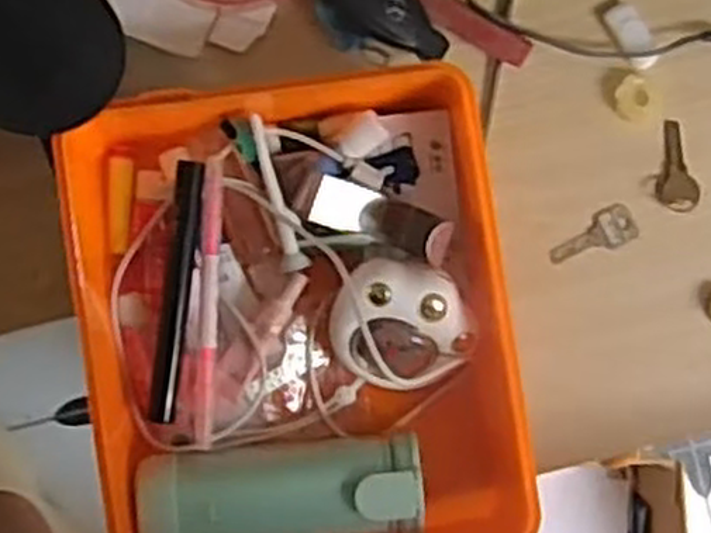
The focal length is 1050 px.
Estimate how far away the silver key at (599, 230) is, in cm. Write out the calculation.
Edge pixels: (550, 261), (634, 216)
Real size ~ 5.6 cm
Size in pixels = sqrt((634 - 550)**2 + (261 - 216)**2) = 95 px
Depth = focal length * real size / size in pixels = 1050 * 5.6 / 95 = 61.9 cm
